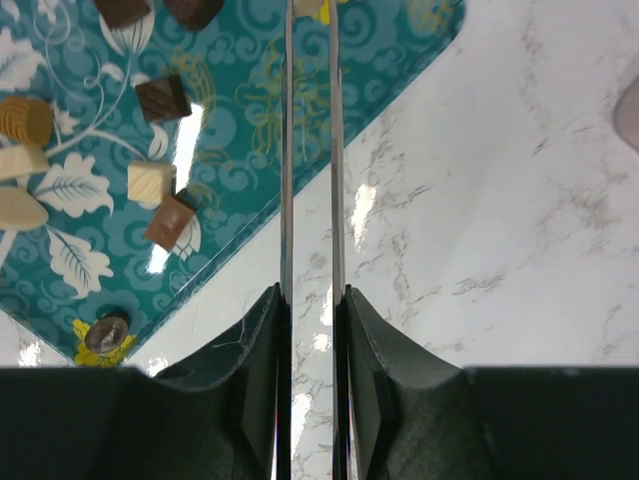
**How far does the camera sit from pixel <354, 203>? In centimeters, please. Roughly is fine.**
28

**What is the distance between the camera and pixel <539, 195>? In centimeters, please. Roughly is fine.**
27

**Next, the distance between pixel <89, 207> and pixel <354, 203>. In centimeters, please. Roughly is fine.**
19

**What is the distance between pixel <608, 77> and pixel <415, 241>, measured point to point? In centimeters, please. Roughly is fine.**
16

